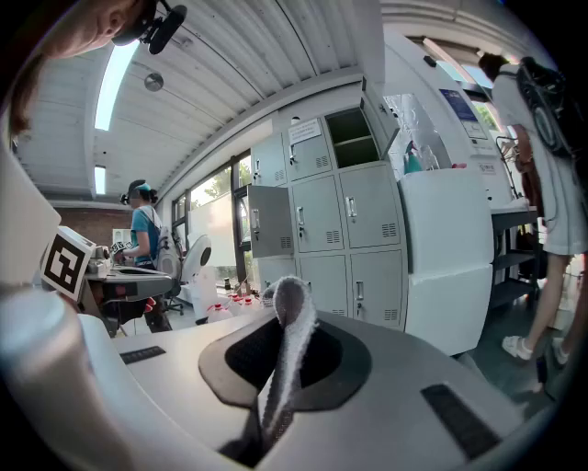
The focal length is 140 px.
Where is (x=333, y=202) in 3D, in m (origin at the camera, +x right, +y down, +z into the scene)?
(0.231, -0.195, 0.738)

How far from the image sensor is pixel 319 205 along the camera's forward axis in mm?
772

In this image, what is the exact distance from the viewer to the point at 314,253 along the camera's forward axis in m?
0.78

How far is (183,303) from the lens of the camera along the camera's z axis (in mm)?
2311

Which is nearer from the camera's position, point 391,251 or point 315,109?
point 391,251

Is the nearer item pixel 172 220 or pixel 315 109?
pixel 315 109

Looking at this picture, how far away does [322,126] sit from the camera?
752mm

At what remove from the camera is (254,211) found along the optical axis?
75.1cm

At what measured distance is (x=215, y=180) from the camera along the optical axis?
2.44m

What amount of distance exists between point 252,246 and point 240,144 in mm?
2016

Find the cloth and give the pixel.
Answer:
(295,309)

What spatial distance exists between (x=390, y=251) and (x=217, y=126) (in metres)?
2.68

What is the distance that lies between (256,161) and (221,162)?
5.944 feet

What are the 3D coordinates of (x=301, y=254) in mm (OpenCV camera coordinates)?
(61, 97, 817)

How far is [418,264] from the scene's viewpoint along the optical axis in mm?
513

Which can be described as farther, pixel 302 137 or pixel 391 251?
pixel 302 137

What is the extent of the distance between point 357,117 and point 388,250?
2.925 ft

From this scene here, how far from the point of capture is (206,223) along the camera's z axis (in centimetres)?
251.9
